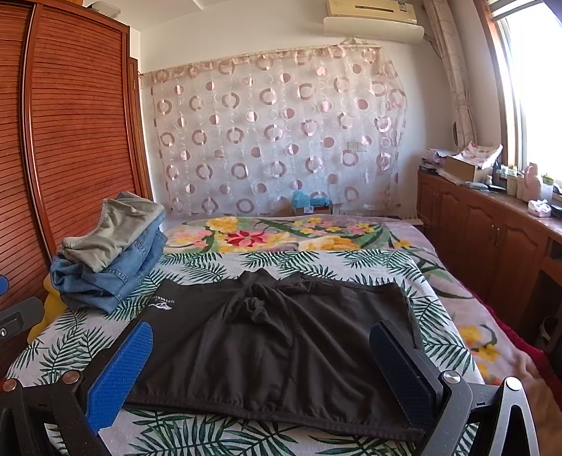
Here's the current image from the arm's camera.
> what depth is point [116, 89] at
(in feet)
3.6
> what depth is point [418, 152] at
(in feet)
7.0
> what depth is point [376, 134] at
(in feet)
7.0
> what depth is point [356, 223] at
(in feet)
4.4
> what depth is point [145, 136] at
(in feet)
7.3
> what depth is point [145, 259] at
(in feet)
1.3
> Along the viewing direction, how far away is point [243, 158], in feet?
7.5
